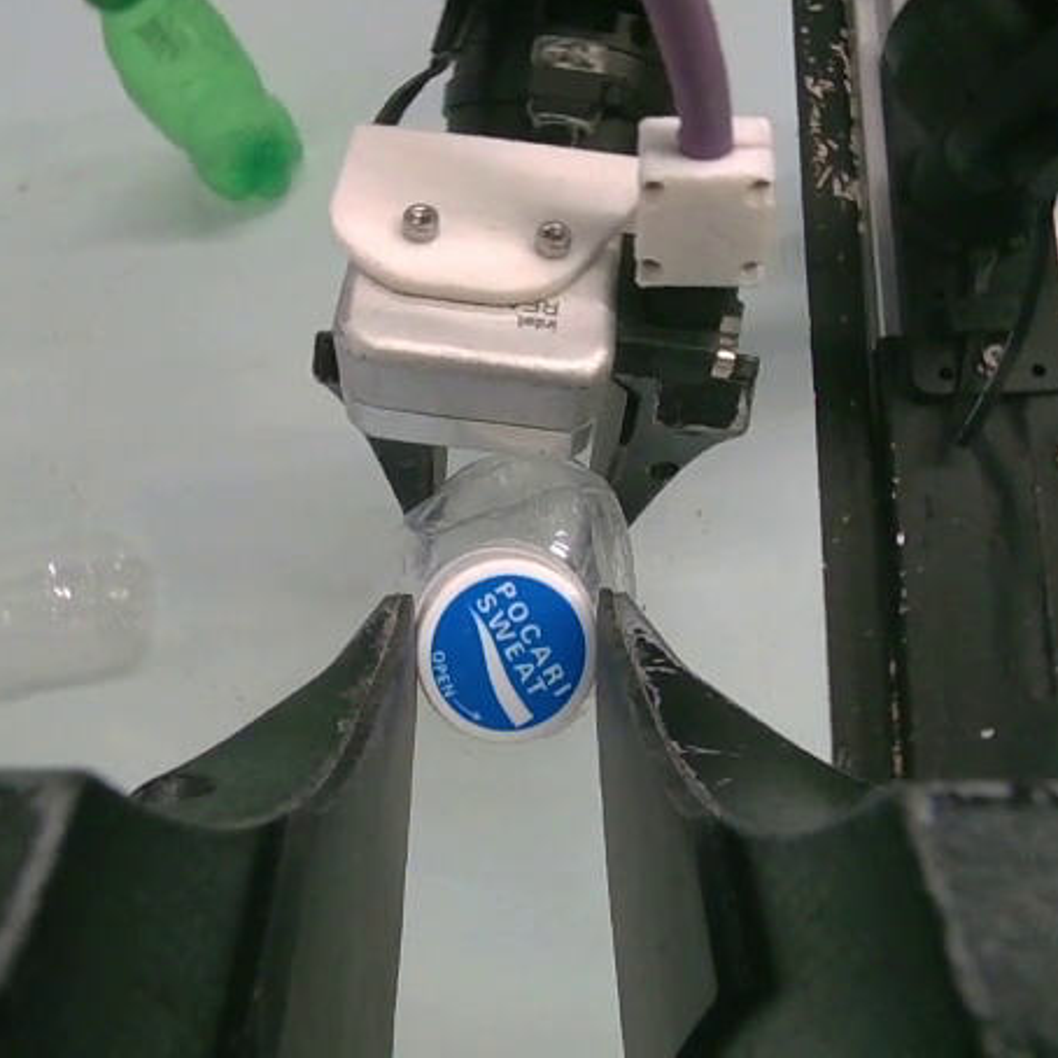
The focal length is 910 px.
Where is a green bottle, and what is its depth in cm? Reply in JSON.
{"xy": [180, 61], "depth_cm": 43.1}
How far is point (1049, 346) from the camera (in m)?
0.413
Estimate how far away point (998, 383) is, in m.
0.402
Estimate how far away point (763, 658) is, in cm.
41.4
